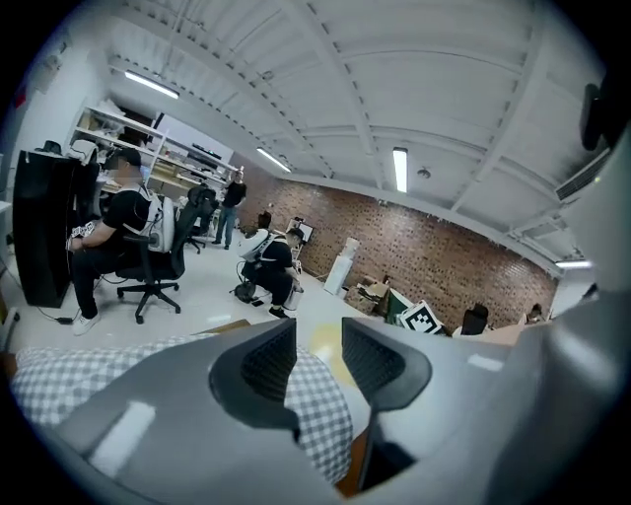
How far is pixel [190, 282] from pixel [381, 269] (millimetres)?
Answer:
3305 millimetres
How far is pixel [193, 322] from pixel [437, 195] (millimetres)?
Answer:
4397 millimetres
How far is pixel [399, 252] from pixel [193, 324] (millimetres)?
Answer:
3493 millimetres
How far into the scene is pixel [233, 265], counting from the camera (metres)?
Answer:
2.33 metres
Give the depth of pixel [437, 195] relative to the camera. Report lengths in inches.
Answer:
106 inches
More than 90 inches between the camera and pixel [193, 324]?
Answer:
No
